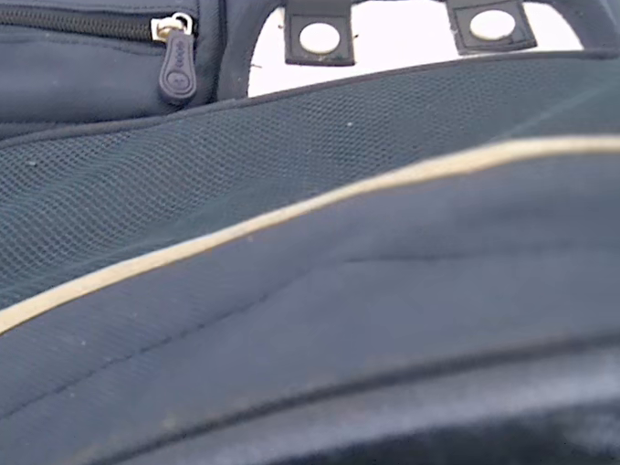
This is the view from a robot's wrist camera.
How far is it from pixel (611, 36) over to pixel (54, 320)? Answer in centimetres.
About 20.2 centimetres, straight-line.
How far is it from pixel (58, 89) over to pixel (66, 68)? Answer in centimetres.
About 0.8 centimetres, straight-line.
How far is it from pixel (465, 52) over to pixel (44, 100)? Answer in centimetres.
About 13.2 centimetres, straight-line.
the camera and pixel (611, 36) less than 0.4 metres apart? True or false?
True.
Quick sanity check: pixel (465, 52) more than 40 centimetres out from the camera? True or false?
False.
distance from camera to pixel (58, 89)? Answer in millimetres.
191 millimetres.
